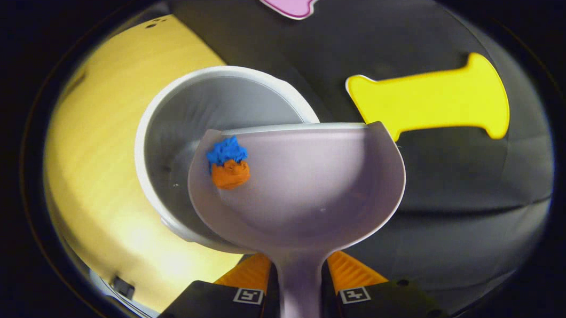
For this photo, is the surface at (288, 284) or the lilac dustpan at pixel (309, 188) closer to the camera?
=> surface at (288, 284)
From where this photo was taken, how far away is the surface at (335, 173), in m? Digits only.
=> 0.161
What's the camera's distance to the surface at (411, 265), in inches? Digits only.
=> 11.8
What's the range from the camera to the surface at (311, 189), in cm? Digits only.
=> 16.0
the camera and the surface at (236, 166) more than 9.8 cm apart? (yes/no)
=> Yes
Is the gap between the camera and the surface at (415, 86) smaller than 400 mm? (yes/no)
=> Yes
